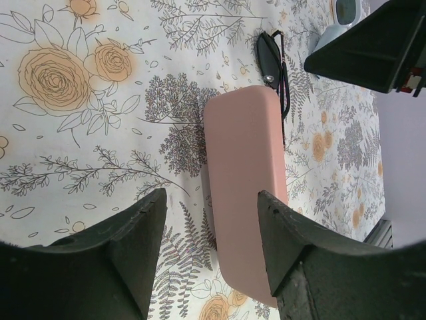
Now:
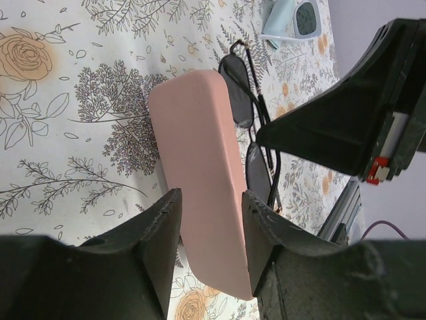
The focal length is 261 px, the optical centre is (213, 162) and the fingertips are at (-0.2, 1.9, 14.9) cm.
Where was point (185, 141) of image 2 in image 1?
[234, 147]
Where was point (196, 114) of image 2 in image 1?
[249, 123]
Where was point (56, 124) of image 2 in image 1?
[127, 120]
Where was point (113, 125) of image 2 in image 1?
[170, 127]
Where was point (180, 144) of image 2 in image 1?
[229, 150]
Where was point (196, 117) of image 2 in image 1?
[248, 126]
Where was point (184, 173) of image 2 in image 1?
[228, 179]
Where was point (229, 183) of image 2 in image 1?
[273, 190]
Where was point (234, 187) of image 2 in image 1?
[277, 194]
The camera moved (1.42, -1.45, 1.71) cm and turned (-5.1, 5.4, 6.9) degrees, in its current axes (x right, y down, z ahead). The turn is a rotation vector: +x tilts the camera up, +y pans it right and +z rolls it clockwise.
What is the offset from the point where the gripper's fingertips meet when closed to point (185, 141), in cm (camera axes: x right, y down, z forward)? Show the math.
Match in image 1: (234, 147)
Lens distortion: small
Without the rotation = (234, 147) rotated by (5.1, -5.4, -6.9) degrees = (206, 123)
Disparity in x = 206 − 185 = 21 px
Pixels from centre = 206 − 213 = -7 px
Depth = (focal length × move right − pixels from centre × move ahead) / disparity = (261 × 1.42 − (-7) × 1.71) / 21 = (370.62 − (-11.97)) / 21 = 382.59 / 21 = 18.2 cm
Right of the camera = (x − centre x) × depth / focal length = (185 − 213) × 18.2 / 261 = -2.0 cm
Down from the camera = (y − centre y) × depth / focal length = (141 − 162) × 18.2 / 261 = -1.5 cm
Offset = (right, down, depth) − fingertips = (-2.0, -1.5, 18.2) − (-0.2, 1.9, 14.9) = (-1.8, -3.4, 3.3) cm
Would the fingertips close on that exact spot? no
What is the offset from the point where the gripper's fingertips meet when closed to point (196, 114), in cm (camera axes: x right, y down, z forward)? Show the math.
Match in image 1: (249, 123)
Lens distortion: small
Without the rotation = (249, 123) rotated by (5.1, -5.4, -6.9) degrees = (218, 97)
Disparity in x = 218 − 196 = 22 px
Pixels from centre = 218 − 213 = 5 px
Depth = (focal length × move right − pixels from centre × move ahead) / disparity = (261 × 1.42 − 5 × 1.71) / 22 = (370.62 − 8.55) / 22 = 362.07 / 22 = 16.5 cm
Right of the camera = (x − centre x) × depth / focal length = (196 − 213) × 16.5 / 261 = -1.1 cm
Down from the camera = (y − centre y) × depth / focal length = (114 − 162) × 16.5 / 261 = -3.0 cm
Offset = (right, down, depth) − fingertips = (-1.1, -3.0, 16.5) − (-0.2, 1.9, 14.9) = (-0.9, -4.9, 1.6) cm
Would the fingertips close on that exact spot? no
